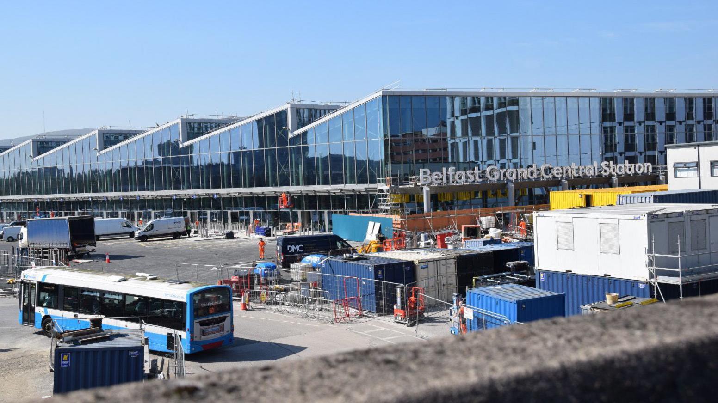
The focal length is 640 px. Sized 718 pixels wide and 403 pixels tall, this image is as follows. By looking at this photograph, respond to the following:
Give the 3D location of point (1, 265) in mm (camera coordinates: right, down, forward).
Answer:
(-22859, 4069, 40750)

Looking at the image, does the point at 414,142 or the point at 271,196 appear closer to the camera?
the point at 414,142

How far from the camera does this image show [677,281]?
18031 millimetres

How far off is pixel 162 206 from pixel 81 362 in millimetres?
61565

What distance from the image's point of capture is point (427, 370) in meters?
1.87

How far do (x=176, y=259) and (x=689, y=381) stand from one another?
44.8m

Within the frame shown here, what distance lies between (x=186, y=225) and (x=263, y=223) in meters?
7.58

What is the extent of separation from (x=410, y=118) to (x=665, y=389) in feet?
166

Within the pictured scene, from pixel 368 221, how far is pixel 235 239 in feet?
53.0

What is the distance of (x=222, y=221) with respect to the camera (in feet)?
222

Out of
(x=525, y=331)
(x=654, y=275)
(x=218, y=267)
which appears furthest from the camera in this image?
(x=218, y=267)

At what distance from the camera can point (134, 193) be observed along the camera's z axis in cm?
7650

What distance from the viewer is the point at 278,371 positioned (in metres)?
1.88

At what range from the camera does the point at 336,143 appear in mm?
55156

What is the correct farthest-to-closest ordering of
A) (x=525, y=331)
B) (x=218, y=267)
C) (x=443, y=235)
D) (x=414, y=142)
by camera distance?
(x=414, y=142)
(x=443, y=235)
(x=218, y=267)
(x=525, y=331)

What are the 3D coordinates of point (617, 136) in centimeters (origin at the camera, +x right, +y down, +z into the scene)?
(2489, -625, 6125)

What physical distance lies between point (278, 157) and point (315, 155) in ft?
16.0

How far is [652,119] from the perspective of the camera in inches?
2466

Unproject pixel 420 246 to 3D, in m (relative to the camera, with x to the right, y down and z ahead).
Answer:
(4.24, 3.06, 43.72)

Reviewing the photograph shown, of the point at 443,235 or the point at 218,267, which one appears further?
the point at 443,235

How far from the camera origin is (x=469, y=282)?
2653 cm

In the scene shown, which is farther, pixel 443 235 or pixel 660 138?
pixel 660 138

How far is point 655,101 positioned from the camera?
63.0 metres
